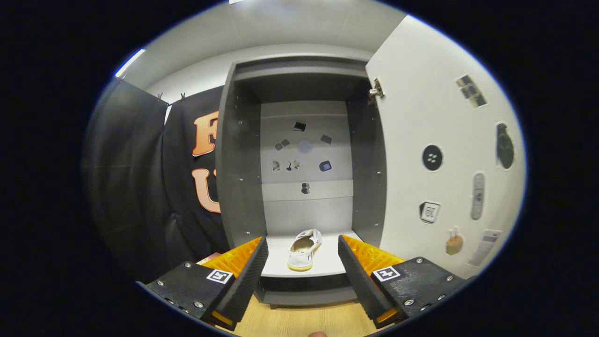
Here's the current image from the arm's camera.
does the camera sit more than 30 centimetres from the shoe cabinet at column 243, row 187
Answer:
Yep.
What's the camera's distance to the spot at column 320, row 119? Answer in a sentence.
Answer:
It's 56.0 centimetres away.
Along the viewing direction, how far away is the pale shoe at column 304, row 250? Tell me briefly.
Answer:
Approximately 35.2 centimetres.
